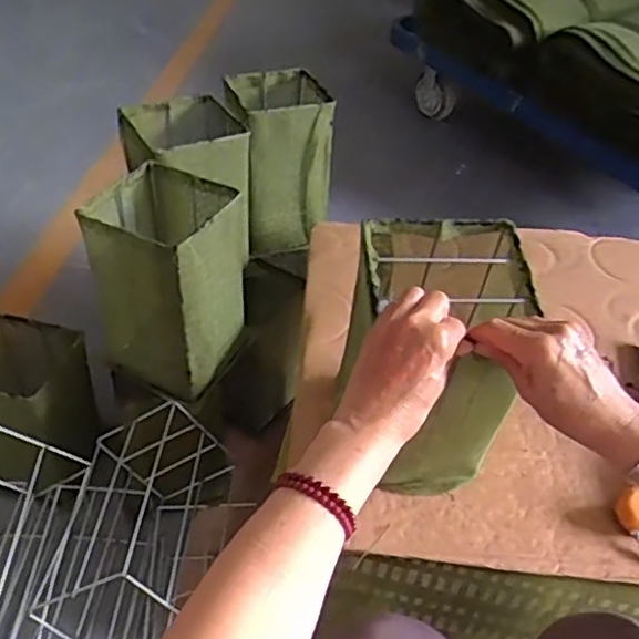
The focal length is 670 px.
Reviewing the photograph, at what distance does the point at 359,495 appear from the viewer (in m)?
0.416

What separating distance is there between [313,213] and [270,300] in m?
0.168

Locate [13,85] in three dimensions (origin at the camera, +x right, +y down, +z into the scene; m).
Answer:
(-0.822, -0.629, 1.818)

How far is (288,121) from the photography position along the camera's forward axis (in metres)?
0.983

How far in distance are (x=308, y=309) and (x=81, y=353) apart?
0.321 meters

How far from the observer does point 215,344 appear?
0.864 m

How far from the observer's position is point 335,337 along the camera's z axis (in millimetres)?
859

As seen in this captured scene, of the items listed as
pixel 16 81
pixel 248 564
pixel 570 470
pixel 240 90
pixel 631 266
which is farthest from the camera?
pixel 16 81

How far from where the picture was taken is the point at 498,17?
5.313ft

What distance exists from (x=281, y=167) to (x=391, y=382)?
2.132ft

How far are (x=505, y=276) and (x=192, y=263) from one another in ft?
1.119

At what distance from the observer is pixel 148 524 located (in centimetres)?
93.9

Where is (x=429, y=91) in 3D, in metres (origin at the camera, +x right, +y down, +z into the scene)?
(0.312, -0.649, 1.918)

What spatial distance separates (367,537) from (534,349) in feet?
0.936

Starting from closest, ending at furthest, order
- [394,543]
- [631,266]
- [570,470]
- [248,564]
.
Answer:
[248,564]
[394,543]
[570,470]
[631,266]

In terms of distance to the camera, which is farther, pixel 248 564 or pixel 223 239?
pixel 223 239

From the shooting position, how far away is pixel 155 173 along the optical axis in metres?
0.843

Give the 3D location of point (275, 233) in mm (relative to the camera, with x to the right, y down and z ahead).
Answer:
(-73, -141, 1102)

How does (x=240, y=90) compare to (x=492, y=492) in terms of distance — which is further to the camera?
(x=240, y=90)

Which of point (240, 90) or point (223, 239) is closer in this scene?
point (223, 239)

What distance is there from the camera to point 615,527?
67.8cm

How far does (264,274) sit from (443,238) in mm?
501

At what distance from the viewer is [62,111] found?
1.751 m
